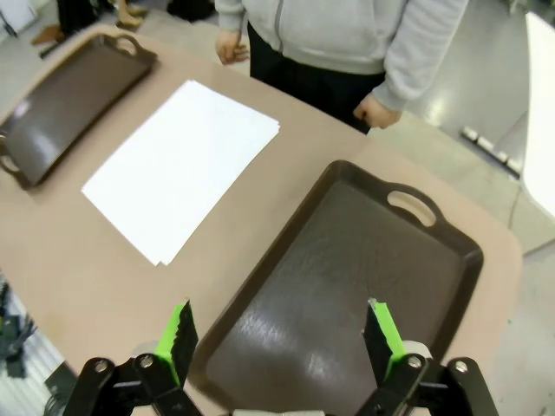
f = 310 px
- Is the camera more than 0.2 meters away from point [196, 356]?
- Yep
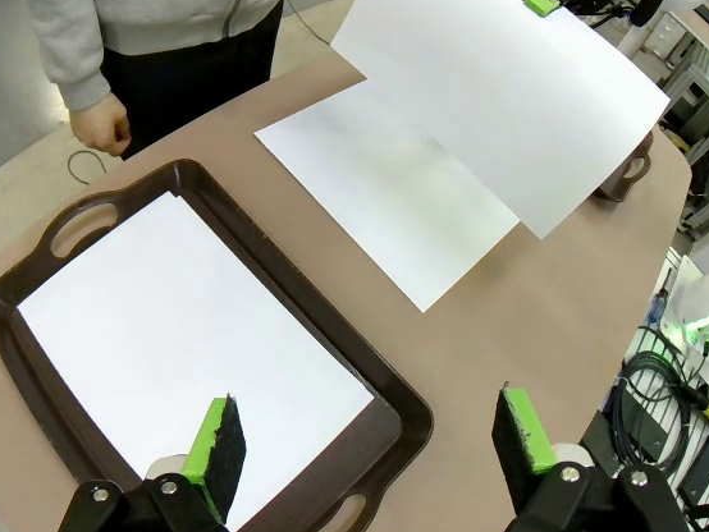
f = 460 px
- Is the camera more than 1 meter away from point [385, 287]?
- Nope
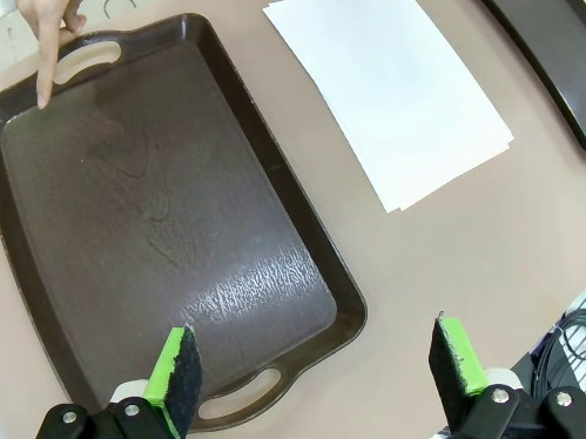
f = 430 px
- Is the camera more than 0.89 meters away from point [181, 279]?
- Nope
